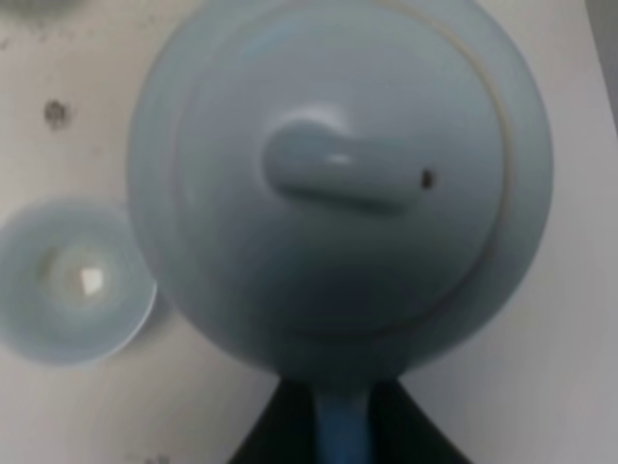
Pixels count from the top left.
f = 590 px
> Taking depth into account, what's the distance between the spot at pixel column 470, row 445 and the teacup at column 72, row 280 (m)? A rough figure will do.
0.20 m.
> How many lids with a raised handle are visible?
There is one lid with a raised handle.
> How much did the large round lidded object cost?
The photo can't show what it cost, so I can't tell.
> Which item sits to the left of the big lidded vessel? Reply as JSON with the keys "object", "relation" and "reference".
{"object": "small round cup", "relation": "next to, on the left of", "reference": "big lidded vessel"}
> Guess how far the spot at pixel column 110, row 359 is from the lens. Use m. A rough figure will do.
0.24 m.
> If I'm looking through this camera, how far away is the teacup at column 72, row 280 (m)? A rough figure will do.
0.23 m.
